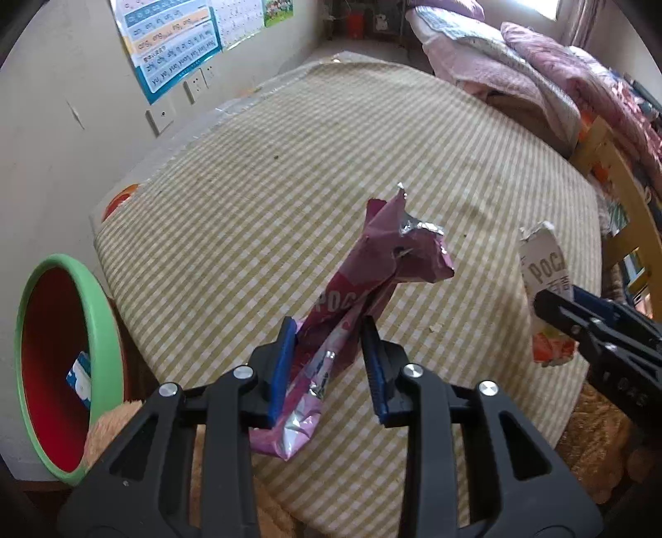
Checking: how far is the surface at <223, 166> from my camera right now, in millimeters? Tell me briefly. Roughly 232 mm.
which one is more distant the crumpled pink foil wrapper seen at <372, 281> or the yellow-and-white checked cloth seen at <372, 136>
Tell me briefly. It's the yellow-and-white checked cloth.
Report the depth value at the surface at <265, 178>. Measure in millimeters. Tell me briefly. 220 mm.
How far apart are the yellow-and-white checked cloth seen at <372, 136> and the crumpled pink foil wrapper seen at <372, 281> in real space, point to point, in millimeters? Tell me briefly. About 204 mm, straight-line.
